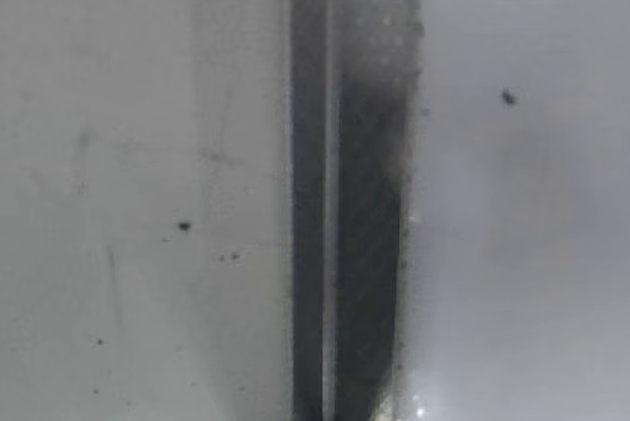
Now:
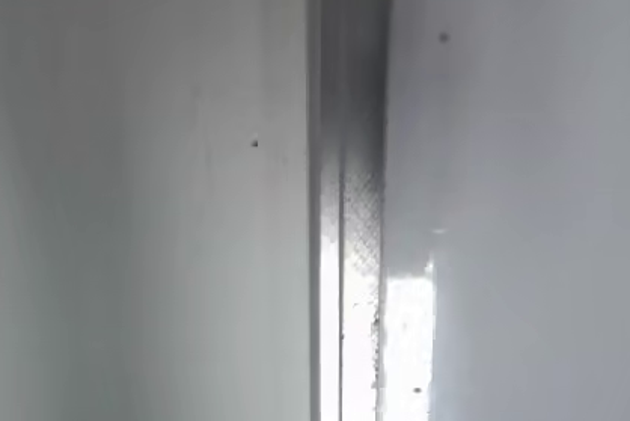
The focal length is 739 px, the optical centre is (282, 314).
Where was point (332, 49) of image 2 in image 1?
[364, 39]
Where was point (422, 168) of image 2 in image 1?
[514, 253]
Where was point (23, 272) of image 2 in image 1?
out of view
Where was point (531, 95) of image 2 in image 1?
out of view
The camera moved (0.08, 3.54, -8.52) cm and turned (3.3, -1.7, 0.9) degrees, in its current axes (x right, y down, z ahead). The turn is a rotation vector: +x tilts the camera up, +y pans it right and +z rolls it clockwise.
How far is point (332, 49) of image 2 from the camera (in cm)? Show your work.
Match in image 1: (364, 39)
Lens distortion: small
Without the rotation = (364, 39) rotated by (-3.3, 1.7, -0.9) degrees = (381, 84)
Disparity in x = 381 - 332 = 49 px
Pixels from centre = 381 - 282 = 99 px
Depth = (focal length * move right - pixels from centre * move ahead) / disparity = (739 * 0.08 - 99 * (-8.52)) / 49 = (59.12 - (-843.48)) / 49 = 902.6 / 49 = 18.4 cm
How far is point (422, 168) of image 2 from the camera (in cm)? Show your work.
Match in image 1: (514, 253)
Lens distortion: small
Without the rotation = (514, 253) rotated by (-3.3, 1.7, -0.9) degrees = (537, 291)
Disparity in y = 291 - 168 = 123 px
Pixels from centre = 291 - 314 = -23 px
Depth = (focal length * move down - pixels from centre * move ahead) / disparity = (739 * 3.54 - (-23) * (-8.52)) / 123 = (2616.06 - 195.96) / 123 = 2420.1 / 123 = 19.7 cm
